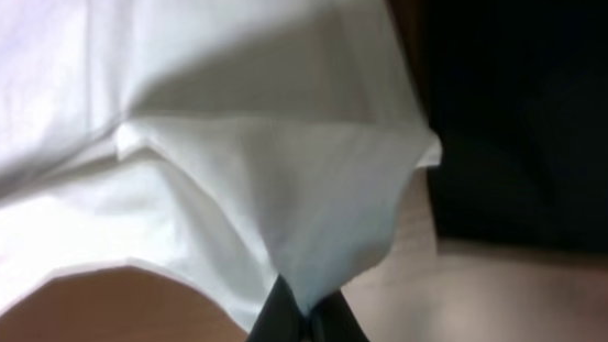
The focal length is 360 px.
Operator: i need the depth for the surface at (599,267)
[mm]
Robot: About 158 mm
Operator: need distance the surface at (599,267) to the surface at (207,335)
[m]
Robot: About 0.214 m
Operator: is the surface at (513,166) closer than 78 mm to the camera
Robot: No
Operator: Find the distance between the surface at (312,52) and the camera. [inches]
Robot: About 6.3 in
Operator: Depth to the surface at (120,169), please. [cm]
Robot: About 19.6 cm
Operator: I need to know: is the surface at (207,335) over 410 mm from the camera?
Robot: No
